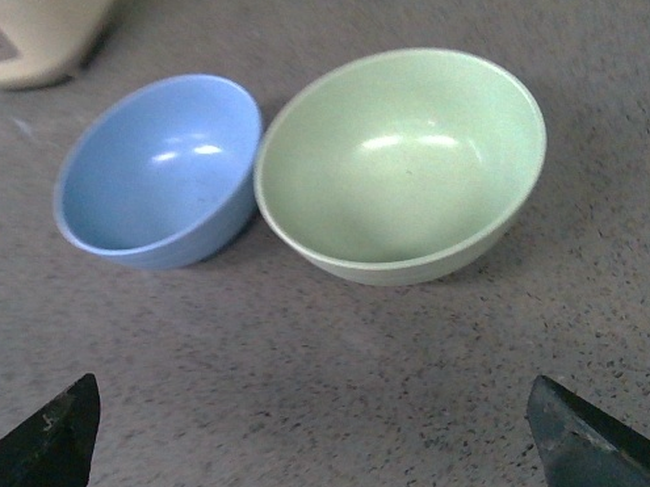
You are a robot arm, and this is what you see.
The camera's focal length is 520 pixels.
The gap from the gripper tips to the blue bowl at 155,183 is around 280 mm.
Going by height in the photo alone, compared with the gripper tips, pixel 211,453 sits lower.
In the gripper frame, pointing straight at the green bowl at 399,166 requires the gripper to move down.
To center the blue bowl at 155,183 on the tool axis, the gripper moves 79 mm to the left and 56 mm down.
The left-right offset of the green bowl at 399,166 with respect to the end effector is 72 mm to the right.
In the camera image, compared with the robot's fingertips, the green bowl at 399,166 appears higher.
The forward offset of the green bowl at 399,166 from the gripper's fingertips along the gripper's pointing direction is 215 mm.
